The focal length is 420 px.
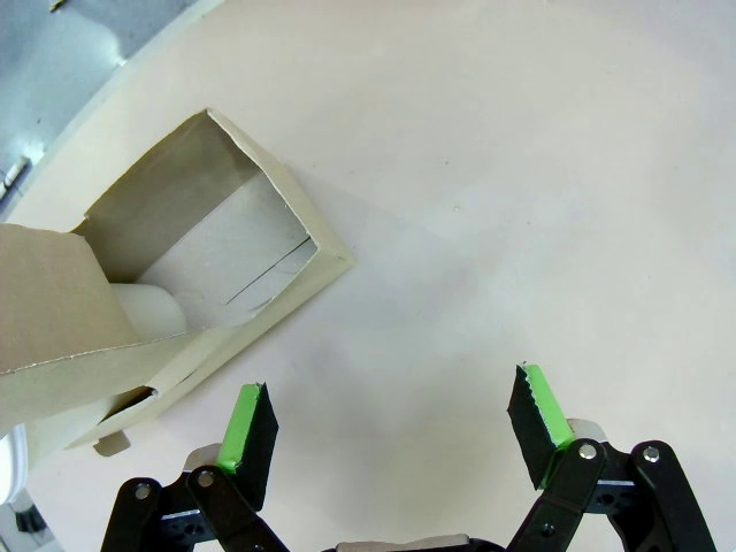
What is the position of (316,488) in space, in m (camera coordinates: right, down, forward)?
(-0.032, 0.130, 0.240)

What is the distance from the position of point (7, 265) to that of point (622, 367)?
30.7 centimetres

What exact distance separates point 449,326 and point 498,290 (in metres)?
0.035

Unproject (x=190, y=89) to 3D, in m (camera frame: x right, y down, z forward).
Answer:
(-0.133, -0.144, 0.269)

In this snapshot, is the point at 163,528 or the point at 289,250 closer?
the point at 163,528

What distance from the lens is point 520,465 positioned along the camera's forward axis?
22.3 cm

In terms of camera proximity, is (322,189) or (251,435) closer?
(251,435)

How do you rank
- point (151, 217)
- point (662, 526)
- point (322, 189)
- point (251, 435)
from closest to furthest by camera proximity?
point (662, 526) < point (251, 435) < point (151, 217) < point (322, 189)

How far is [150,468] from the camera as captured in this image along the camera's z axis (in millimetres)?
258

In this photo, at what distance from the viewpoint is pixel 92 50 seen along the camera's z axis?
56.49 inches

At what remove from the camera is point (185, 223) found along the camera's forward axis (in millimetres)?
245

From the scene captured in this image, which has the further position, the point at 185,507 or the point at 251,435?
the point at 251,435

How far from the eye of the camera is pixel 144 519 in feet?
0.243

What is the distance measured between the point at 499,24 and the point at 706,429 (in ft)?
1.026

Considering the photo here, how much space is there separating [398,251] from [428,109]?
0.300 ft

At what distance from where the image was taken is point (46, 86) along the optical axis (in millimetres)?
1476

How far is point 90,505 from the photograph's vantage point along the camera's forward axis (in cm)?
26.7

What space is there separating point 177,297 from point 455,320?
18.0 cm

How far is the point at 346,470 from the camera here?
0.781ft

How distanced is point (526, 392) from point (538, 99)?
7.81 inches

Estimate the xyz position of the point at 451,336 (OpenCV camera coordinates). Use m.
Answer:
(0.048, 0.031, 0.234)

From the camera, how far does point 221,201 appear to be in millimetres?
256

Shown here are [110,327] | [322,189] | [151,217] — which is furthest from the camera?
[322,189]
